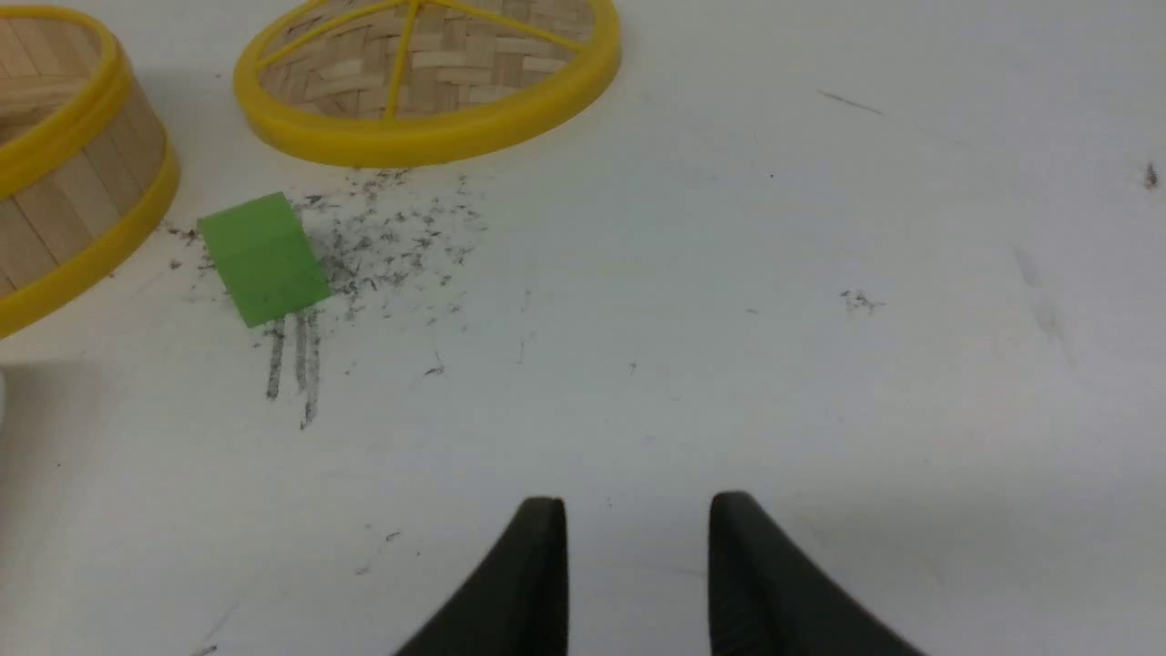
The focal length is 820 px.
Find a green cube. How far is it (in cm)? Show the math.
Location: (265, 259)
Opposite edges: (238, 205), (291, 313)
Apparent size = √((291 − 238)² + (313 − 205)²) = 120 px
True size ≈ 4.6 cm
Distance from the camera = focal length × true size / apparent size = 820 × 4.6 / 120 = 31.4 cm
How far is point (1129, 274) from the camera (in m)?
0.31
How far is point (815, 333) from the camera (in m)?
0.30
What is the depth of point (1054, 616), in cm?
21.7
